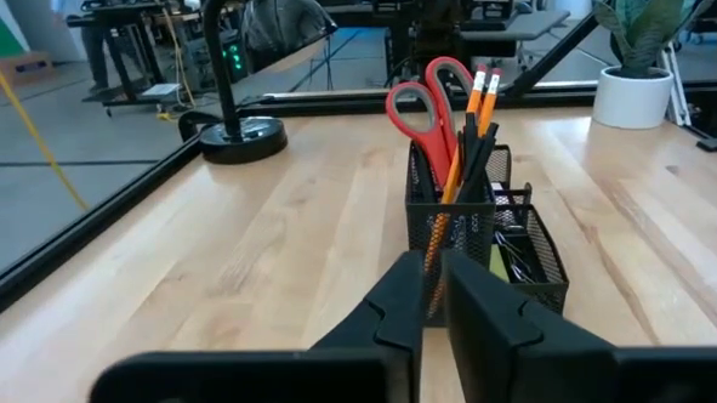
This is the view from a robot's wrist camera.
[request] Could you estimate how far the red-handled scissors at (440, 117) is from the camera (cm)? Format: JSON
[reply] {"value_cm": 28.7}
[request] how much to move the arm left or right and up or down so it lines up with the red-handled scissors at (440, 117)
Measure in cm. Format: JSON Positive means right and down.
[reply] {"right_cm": 2.5, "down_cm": -1.0}
